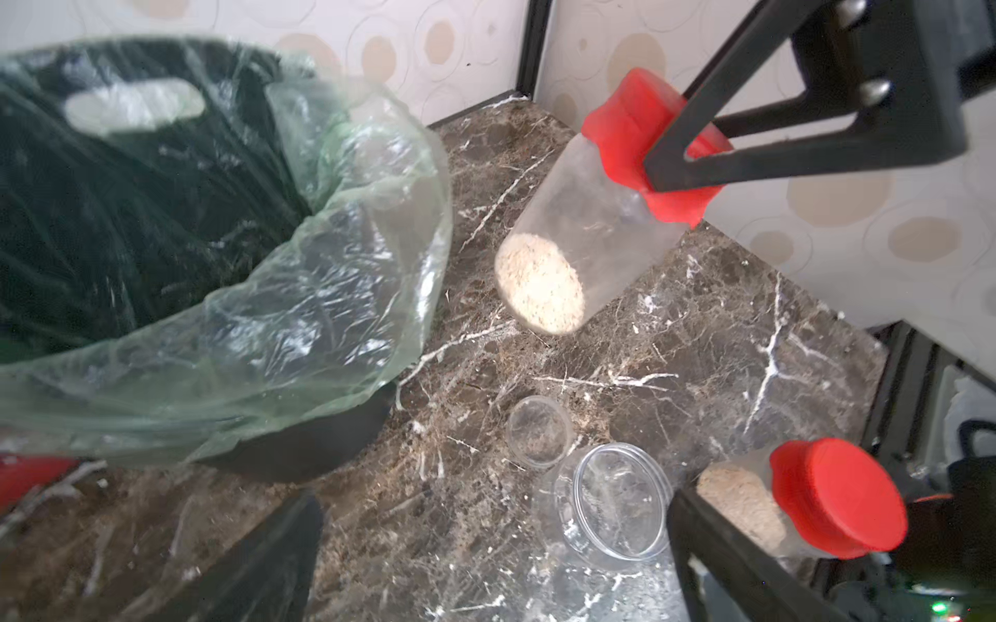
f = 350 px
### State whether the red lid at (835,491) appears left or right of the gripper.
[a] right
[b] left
[a]

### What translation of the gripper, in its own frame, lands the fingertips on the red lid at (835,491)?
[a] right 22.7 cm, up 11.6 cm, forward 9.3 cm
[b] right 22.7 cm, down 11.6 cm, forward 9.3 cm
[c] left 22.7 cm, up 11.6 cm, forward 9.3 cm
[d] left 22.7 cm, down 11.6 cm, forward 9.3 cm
[b]

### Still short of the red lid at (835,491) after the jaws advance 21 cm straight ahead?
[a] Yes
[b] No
[b]

